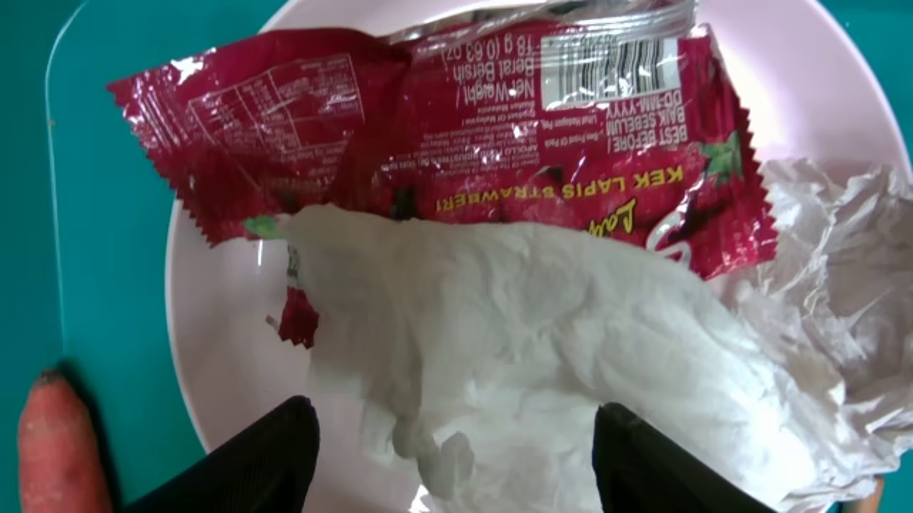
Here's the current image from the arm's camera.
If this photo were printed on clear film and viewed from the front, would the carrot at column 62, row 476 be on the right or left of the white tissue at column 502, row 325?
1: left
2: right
1
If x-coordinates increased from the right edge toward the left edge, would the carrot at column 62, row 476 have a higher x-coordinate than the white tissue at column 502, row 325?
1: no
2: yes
2
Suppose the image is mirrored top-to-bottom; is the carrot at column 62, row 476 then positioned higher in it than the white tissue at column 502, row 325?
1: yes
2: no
1
